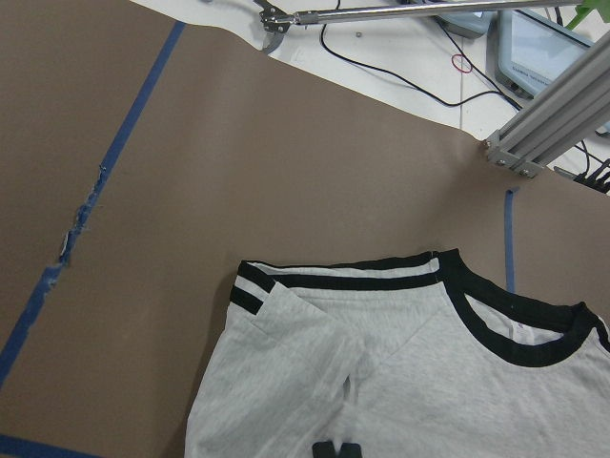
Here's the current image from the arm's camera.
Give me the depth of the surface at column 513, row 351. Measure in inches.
The depth is 16.4 in.
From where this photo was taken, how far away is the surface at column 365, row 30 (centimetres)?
It's roughly 72.4 cm from the lens.
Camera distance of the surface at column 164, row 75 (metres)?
It's 0.430 m away.
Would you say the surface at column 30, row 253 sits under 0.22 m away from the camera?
no
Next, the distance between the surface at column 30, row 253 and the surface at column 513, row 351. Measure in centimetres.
roughly 41.9 cm
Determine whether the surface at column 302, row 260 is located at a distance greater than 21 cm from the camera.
yes
